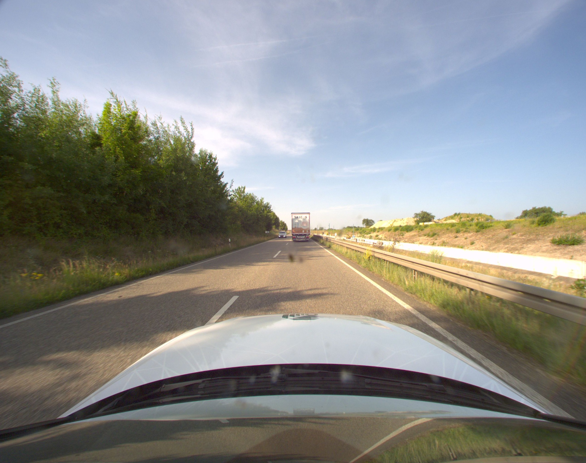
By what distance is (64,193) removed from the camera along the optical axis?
9702 millimetres

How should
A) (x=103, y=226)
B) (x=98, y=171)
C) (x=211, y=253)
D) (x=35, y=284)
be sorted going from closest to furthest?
(x=35, y=284) < (x=98, y=171) < (x=103, y=226) < (x=211, y=253)

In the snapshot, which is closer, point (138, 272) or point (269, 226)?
point (138, 272)

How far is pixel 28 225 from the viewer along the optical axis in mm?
8180

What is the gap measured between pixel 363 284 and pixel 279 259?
21.2ft

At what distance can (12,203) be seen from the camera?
7822 millimetres

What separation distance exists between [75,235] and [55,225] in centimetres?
89

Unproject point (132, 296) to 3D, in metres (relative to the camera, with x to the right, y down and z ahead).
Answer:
(-4.09, 1.64, 5.46)

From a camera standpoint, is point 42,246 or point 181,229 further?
point 181,229

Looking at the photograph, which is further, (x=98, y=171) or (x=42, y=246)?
(x=98, y=171)

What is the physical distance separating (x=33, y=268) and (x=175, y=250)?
332 inches

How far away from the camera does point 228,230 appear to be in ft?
99.2

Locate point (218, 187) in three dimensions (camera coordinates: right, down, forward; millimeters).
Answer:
(-9282, -4978, 25734)

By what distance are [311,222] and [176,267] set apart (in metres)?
21.4

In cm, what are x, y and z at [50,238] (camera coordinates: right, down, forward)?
(-979, 32, 871)

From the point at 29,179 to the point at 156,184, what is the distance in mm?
7501

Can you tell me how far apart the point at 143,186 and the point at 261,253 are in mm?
8615

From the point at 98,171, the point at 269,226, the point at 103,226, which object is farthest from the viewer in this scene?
the point at 269,226

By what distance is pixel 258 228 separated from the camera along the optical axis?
166 feet

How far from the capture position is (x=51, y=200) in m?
8.92

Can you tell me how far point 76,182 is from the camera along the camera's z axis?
9.72 m

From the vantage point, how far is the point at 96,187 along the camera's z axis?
10.8m

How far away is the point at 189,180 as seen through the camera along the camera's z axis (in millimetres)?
17721
